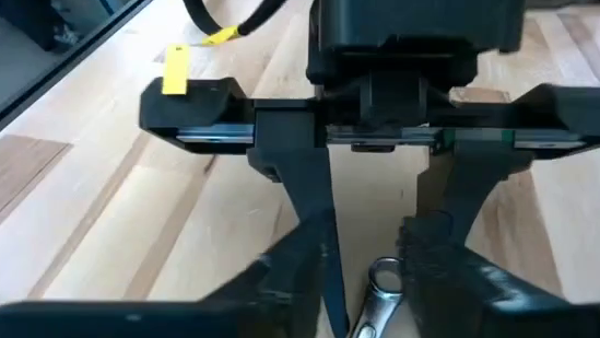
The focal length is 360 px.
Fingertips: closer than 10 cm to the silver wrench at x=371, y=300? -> Yep.
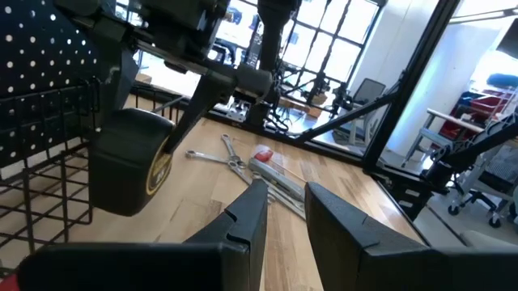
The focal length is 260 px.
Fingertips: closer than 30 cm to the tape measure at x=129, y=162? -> Yep.
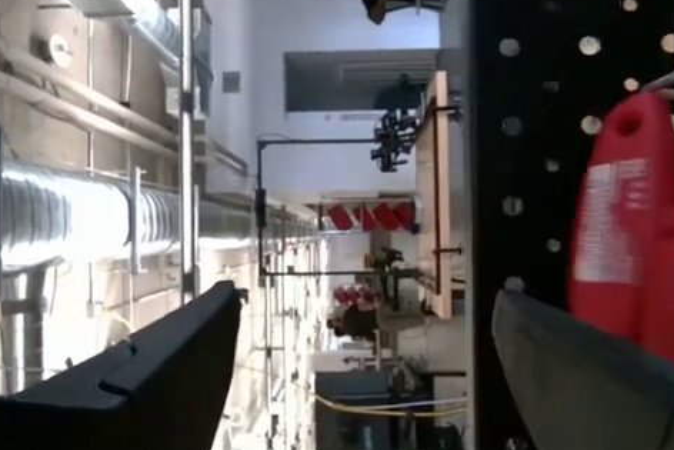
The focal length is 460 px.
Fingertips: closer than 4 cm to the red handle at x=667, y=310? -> Nope.
